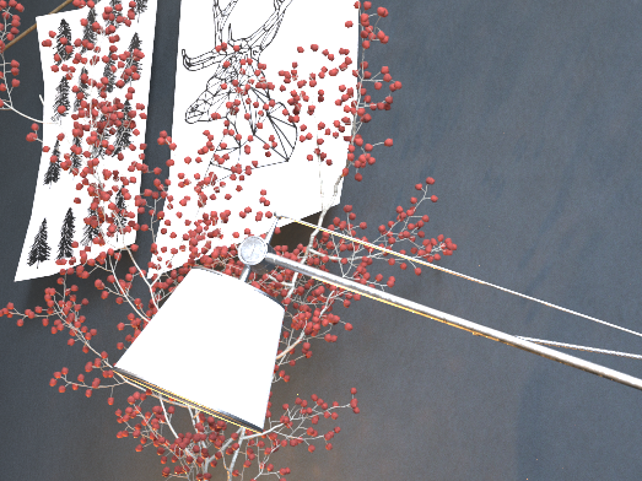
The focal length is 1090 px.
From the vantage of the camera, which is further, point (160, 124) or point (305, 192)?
point (160, 124)

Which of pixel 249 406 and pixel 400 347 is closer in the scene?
pixel 249 406

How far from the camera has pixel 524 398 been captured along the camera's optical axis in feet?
4.06

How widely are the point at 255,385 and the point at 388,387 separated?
672 mm

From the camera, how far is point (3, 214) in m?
2.55

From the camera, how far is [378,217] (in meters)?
1.52

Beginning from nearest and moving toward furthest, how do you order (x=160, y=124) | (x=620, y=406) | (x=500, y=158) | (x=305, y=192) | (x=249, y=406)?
(x=249, y=406)
(x=620, y=406)
(x=500, y=158)
(x=305, y=192)
(x=160, y=124)

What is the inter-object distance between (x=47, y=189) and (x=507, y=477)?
48.8 inches

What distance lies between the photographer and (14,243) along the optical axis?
2.46 meters

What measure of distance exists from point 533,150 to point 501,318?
21 centimetres

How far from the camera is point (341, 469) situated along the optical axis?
1452 millimetres

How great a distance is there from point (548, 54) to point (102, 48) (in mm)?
1043

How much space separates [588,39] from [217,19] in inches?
28.1

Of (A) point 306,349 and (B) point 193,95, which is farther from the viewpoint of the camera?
(B) point 193,95

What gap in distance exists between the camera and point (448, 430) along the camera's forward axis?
1.32m

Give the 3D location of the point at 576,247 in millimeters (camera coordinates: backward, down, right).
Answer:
(-1237, 7, 294)

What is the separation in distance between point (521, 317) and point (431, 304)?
0.51ft

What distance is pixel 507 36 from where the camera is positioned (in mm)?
1412

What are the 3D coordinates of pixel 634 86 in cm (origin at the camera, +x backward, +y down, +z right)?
(-123, -18, 36)

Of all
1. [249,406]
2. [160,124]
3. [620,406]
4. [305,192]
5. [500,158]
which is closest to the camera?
[249,406]

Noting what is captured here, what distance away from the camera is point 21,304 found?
2358 mm

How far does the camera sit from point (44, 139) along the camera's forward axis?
222cm

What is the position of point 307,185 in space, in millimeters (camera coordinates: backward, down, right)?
(-1475, -73, -17)
